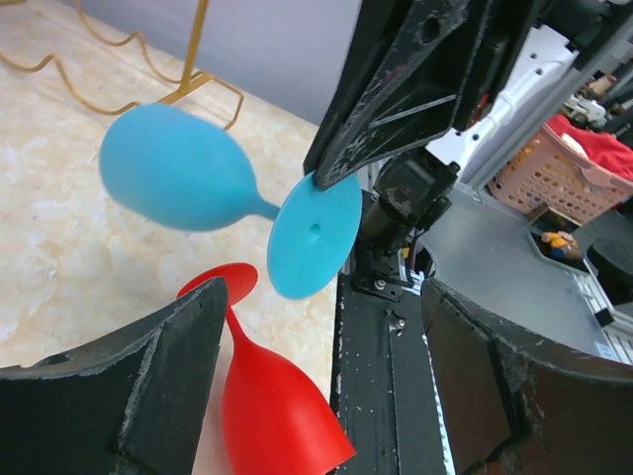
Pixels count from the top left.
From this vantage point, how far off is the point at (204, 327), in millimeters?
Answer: 122 millimeters.
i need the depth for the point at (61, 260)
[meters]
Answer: 0.329 meters.
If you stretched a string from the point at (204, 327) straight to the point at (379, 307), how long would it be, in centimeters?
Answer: 35.9 centimeters.
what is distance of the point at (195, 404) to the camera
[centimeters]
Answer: 11.4 centimeters.
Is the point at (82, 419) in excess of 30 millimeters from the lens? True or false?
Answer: True.
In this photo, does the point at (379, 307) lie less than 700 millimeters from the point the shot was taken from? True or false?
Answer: True.
